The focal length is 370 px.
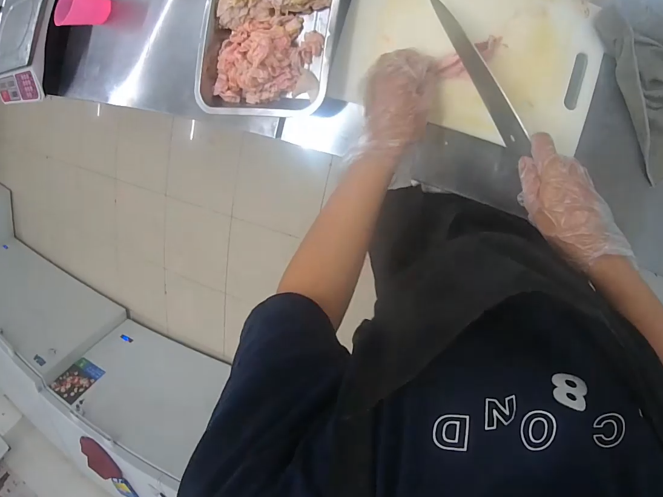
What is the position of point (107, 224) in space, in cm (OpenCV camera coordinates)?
(-130.2, -13.9, 185.8)

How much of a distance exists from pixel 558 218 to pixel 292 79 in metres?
0.39

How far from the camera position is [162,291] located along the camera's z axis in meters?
1.88

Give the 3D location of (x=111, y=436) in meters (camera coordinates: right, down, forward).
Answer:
(-0.978, 0.771, 1.236)

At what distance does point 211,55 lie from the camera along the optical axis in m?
0.49

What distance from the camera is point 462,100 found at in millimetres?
431

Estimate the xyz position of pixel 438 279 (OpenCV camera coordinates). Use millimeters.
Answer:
(89, 26, 302)

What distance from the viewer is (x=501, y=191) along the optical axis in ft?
1.50

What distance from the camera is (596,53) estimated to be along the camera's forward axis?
1.147ft

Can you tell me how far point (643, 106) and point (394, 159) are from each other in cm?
36.0

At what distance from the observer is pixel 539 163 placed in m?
0.33

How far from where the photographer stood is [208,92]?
51.5cm

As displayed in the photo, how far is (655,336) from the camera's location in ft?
0.77

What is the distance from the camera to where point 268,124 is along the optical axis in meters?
0.53
